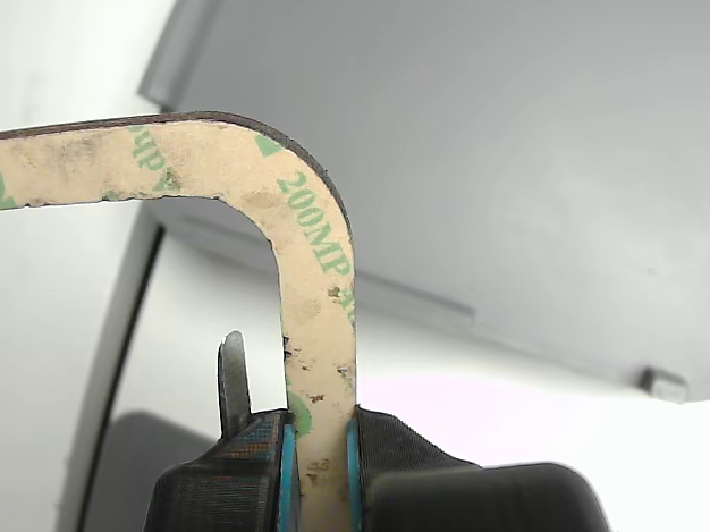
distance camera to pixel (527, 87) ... 26.3 centimetres
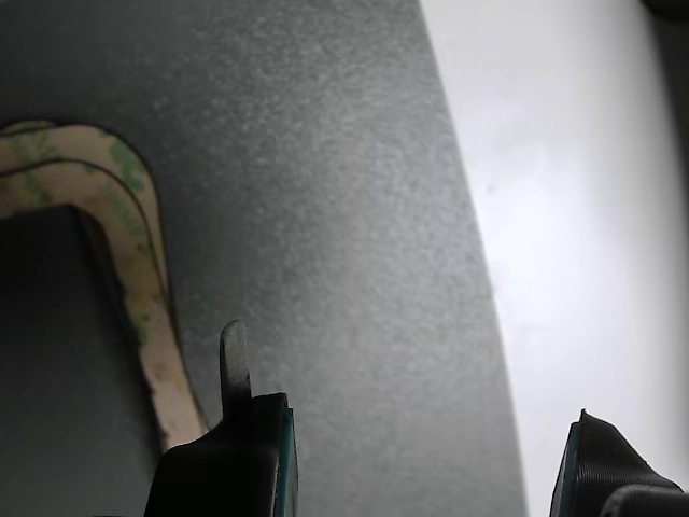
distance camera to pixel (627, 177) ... 22.1 centimetres
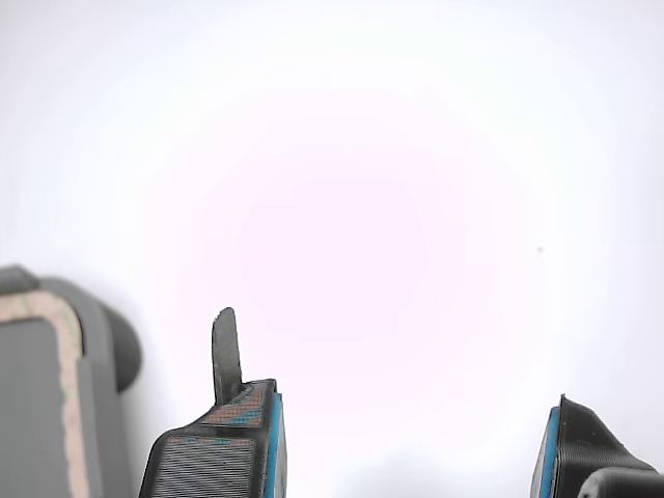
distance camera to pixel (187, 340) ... 32.5 centimetres
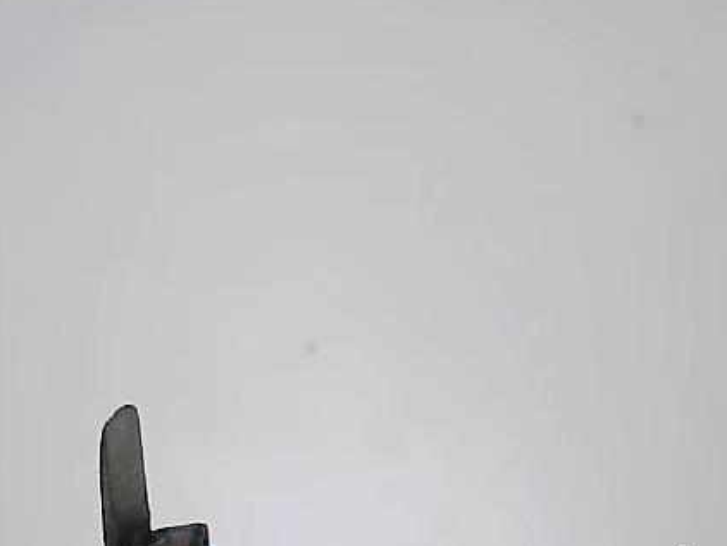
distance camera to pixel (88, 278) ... 31.2 centimetres
